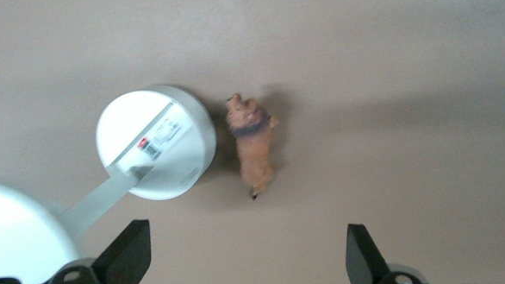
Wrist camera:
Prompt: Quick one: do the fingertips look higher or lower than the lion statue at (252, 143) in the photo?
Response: Lower.

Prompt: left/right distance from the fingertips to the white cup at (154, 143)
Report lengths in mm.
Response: 110 mm left.

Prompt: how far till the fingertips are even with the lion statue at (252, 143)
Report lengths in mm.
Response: Roughly 130 mm.

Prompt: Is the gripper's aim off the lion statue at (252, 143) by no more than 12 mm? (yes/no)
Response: No.

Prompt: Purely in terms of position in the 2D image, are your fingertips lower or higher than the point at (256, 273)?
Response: Higher.

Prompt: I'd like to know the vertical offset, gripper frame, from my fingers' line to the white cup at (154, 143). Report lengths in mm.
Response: 17 mm up.

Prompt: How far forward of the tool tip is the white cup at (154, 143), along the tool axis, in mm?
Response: Roughly 186 mm.

